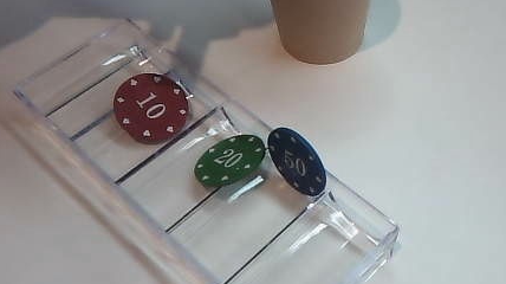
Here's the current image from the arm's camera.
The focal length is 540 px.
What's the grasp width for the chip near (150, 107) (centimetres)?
It measures about 3.9 cm.

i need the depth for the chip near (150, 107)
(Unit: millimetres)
Depth: 295 mm.

